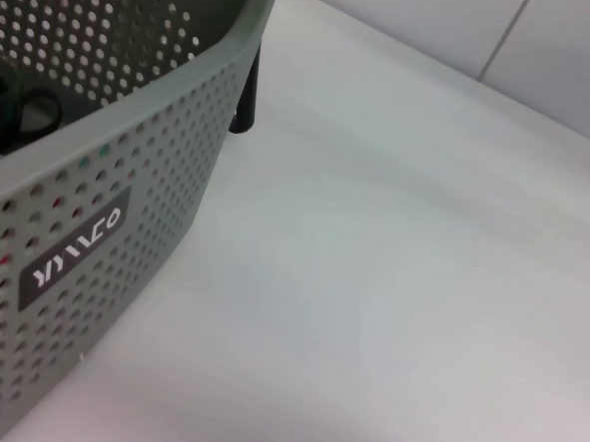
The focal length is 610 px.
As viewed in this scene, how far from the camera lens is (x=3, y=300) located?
0.186 meters

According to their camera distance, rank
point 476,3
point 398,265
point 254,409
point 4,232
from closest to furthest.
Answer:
1. point 4,232
2. point 254,409
3. point 398,265
4. point 476,3

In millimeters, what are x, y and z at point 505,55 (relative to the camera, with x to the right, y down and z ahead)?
(274, -216, 797)

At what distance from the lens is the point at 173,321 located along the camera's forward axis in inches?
13.05

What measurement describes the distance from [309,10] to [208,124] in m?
0.542

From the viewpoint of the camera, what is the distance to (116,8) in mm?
368

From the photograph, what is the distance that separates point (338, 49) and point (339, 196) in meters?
0.298

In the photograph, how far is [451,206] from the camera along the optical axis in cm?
53.6

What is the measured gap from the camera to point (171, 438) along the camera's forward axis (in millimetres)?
282

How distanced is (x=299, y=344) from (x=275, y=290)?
4.1 cm

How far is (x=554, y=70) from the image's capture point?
782 mm

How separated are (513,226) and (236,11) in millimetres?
333

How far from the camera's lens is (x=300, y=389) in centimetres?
32.8

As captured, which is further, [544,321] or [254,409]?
[544,321]

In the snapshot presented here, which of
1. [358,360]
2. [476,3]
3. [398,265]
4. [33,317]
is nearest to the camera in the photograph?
[33,317]

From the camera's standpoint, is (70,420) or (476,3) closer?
(70,420)

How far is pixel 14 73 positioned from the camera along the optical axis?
37.6 centimetres

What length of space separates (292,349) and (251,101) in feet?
0.632

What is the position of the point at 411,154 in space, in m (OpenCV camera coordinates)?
(0.112, -0.064, 0.583)

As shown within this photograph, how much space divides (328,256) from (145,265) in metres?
0.153

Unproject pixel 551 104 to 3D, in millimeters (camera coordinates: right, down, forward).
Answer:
(335, -153, 800)

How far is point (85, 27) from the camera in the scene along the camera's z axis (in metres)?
0.382

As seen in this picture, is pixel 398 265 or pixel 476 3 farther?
pixel 476 3
